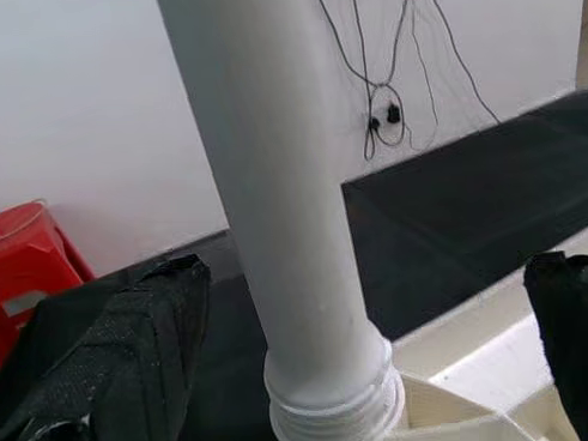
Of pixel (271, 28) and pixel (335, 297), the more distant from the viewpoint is pixel (335, 297).
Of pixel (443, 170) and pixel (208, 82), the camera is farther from pixel (443, 170).
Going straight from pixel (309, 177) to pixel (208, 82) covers 4 cm.
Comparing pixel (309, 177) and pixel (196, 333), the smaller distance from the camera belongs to pixel (196, 333).
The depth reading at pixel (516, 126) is 43 cm.
